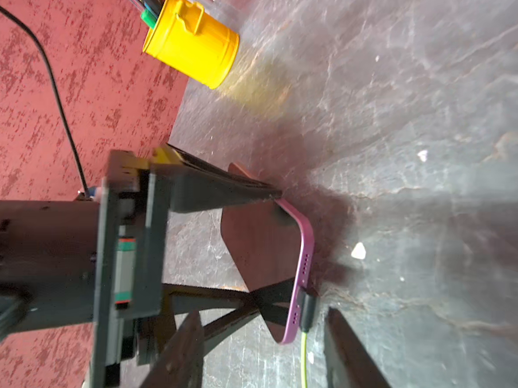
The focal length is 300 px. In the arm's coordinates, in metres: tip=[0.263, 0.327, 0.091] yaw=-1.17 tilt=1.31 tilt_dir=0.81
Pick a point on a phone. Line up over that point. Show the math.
Phone: pixel (280, 225)
Where the gripper would land: (406, 350)
Error right in the image ≈ -0.045 m
Error up in the image ≈ 0.064 m
Image right, in the arm's axes = (cos(yaw), sin(yaw)) = (cos(-1.17), sin(-1.17)) = (0.390, -0.921)
Image up, in the arm's axes = (-sin(yaw), cos(yaw)) = (0.921, 0.390)
Move = error right × image right + error up × image up = -0.045 × (0.390, -0.921) + 0.064 × (0.921, 0.390) = (0.041, 0.066) m
New position = tip + move = (0.263, 0.327) + (0.041, 0.066) = (0.304, 0.393) m
Length of the move = √(0.041² + 0.066²) = 0.078 m
Lined up to begin with (within 0.02 m)? 0.078 ≥ 0.02, so no
